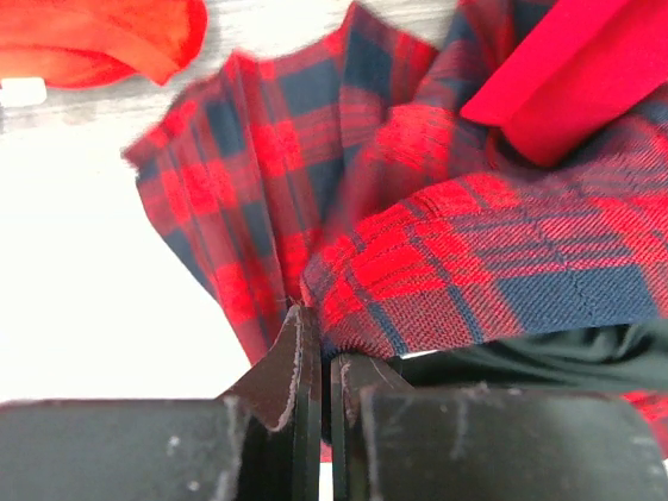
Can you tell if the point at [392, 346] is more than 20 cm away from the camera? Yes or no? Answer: No.
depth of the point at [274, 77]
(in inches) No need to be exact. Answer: I'd estimate 14 in.
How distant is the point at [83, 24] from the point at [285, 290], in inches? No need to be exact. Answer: That's roughly 8 in.
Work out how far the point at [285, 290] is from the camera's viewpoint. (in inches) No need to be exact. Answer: 13 in, roughly.
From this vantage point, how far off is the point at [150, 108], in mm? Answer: Depth: 359 mm.
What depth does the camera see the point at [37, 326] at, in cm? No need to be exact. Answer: I'd say 36 cm.
